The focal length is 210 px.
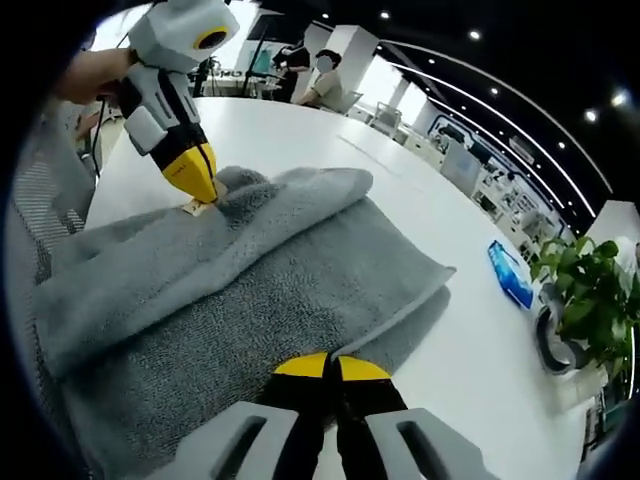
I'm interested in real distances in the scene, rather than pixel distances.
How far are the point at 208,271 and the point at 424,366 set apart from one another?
6.67 inches

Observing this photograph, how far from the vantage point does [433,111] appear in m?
4.40

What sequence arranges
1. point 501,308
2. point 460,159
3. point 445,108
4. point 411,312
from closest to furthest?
point 411,312, point 501,308, point 460,159, point 445,108

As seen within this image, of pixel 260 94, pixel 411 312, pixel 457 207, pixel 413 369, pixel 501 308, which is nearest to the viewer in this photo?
pixel 413 369

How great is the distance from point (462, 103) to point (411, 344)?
244.05 inches

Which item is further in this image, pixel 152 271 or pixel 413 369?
pixel 413 369

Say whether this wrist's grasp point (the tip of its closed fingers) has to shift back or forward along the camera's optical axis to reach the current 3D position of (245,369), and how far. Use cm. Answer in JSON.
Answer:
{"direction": "back", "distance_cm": 4.1}

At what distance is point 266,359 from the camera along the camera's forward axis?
0.10m

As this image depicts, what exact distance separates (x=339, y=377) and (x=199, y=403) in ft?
0.23

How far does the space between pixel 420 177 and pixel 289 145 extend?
1.462ft

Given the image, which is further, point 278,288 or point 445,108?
point 445,108

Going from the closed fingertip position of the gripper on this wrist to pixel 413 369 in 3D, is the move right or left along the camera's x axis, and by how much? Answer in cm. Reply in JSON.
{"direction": "right", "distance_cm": 5.2}

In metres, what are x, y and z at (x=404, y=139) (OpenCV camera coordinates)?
(1.008, -1.490, 2.360)

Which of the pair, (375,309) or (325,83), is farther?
(325,83)

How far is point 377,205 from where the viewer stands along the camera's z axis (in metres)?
0.29

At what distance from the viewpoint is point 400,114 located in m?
2.12

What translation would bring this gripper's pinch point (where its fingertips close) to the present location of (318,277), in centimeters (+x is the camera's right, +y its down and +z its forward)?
(-1.8, -3.8, 1.6)

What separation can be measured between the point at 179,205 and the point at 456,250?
39.2cm

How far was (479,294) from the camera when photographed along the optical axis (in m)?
0.25

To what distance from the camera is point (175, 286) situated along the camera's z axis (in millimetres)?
94

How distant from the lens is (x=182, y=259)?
11.6 centimetres

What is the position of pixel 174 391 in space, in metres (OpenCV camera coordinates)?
(-0.073, 0.067, 0.063)

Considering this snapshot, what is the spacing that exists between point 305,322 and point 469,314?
0.21 metres

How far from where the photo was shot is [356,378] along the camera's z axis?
0.08 metres

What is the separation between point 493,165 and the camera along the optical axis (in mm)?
3735

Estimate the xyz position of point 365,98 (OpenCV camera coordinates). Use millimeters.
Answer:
(880, -3631, 3937)

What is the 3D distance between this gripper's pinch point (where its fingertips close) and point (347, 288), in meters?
0.04
